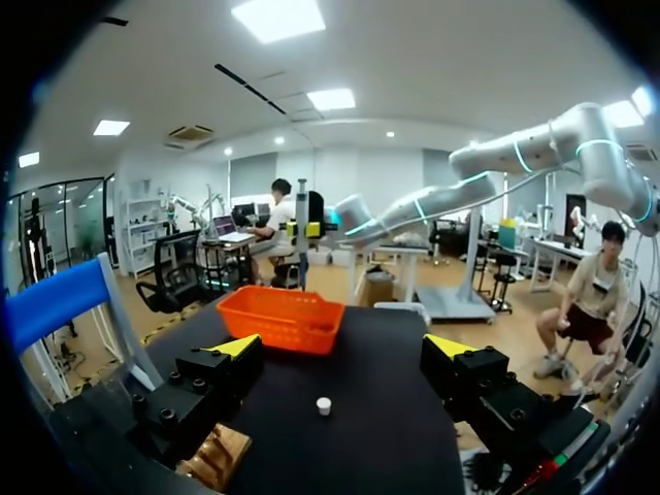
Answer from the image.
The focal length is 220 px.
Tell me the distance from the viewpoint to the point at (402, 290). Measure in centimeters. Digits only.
255.6
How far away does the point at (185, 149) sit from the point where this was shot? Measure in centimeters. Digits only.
346.4
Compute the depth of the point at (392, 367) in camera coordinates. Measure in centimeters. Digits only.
40.3
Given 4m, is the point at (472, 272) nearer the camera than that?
Yes
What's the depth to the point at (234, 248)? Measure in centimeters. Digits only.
179.0
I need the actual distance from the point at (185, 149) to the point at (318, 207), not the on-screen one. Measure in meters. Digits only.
5.029
